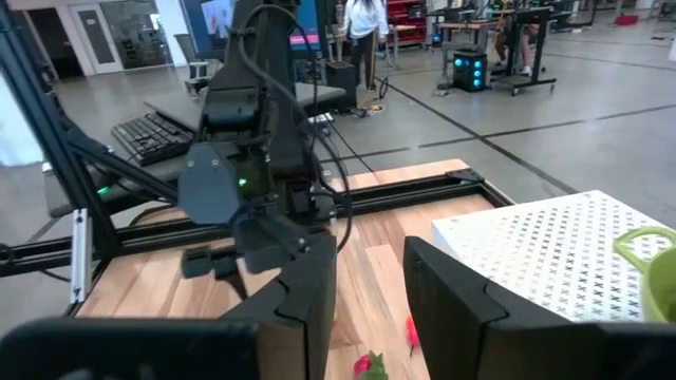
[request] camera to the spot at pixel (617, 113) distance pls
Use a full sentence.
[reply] From the viewpoint of this photo, the spot at pixel (617, 113) is 3345 millimetres away.
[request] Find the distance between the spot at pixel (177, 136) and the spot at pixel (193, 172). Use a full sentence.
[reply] The distance from the spot at pixel (177, 136) to the spot at pixel (193, 172) is 682 millimetres.
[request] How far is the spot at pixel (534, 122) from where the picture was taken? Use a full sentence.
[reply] From where the picture was taken, the spot at pixel (534, 122) is about 3347 millimetres away.
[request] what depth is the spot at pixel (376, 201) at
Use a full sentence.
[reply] As far as I can tell, the spot at pixel (376, 201) is 697 millimetres from the camera.
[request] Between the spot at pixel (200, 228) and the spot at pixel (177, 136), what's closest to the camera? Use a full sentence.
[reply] From the camera's viewpoint, the closer of the spot at pixel (200, 228) and the spot at pixel (177, 136) is the spot at pixel (200, 228).
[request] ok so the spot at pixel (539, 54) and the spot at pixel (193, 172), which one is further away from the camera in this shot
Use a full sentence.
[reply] Comparing the spot at pixel (193, 172) and the spot at pixel (539, 54), the more distant object is the spot at pixel (539, 54).
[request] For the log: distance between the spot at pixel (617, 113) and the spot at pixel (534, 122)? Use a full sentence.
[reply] Between the spot at pixel (617, 113) and the spot at pixel (534, 122), the distance is 820 millimetres.
